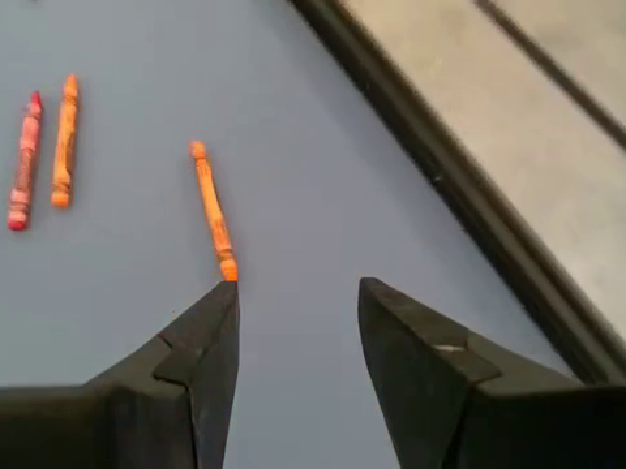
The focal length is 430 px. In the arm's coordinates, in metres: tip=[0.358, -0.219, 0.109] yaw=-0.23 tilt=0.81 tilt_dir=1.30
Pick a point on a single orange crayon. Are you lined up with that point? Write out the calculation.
Single orange crayon: at (213, 215)
Going straight down, the gripper lands at: (268, 369)
Gap right in the image ≈ -0.030 m
Gap up in the image ≈ 0.079 m
Image right, in the arm's axes = (cos(yaw), sin(yaw)) = (cos(-0.23), sin(-0.23)) = (0.974, -0.228)
Image up, in the arm's axes = (-sin(yaw), cos(yaw)) = (0.228, 0.974)
Move = gap right × image right + gap up × image up = -0.030 × (0.974, -0.228) + 0.079 × (0.228, 0.974) = (-0.011, 0.084) m
New position = tip + move = (0.358, -0.219) + (-0.011, 0.084) = (0.347, -0.135) m
Length of the move = √((-0.011)² + 0.084²) = 0.085 m
Lined up (within 0.02 m)? 0.085 ≥ 0.02, so no
